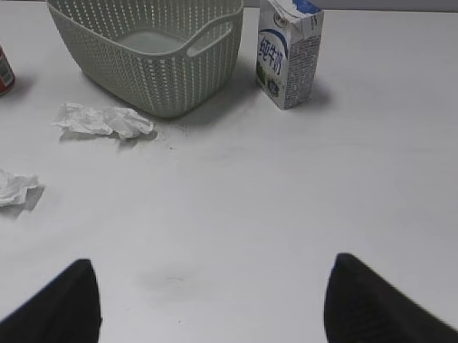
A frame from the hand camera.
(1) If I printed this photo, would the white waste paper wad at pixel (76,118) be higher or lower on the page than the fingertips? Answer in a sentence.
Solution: In the photo, the white waste paper wad at pixel (76,118) appears higher than the fingertips.
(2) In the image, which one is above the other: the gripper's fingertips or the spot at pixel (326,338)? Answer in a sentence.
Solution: The gripper's fingertips appear above the spot at pixel (326,338) in the image.
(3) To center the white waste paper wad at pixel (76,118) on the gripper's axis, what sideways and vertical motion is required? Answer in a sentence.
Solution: To center the white waste paper wad at pixel (76,118) on the tool axis, the gripper moves 14.0 cm to the left and 4.3 cm down.
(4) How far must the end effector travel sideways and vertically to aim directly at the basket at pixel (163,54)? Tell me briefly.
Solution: Just 4.0 cm to the left and 2.6 cm up.
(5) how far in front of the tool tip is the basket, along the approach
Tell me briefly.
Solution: 33.2 cm ahead.
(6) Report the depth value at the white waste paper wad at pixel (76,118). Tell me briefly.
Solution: Around 47.5 cm.
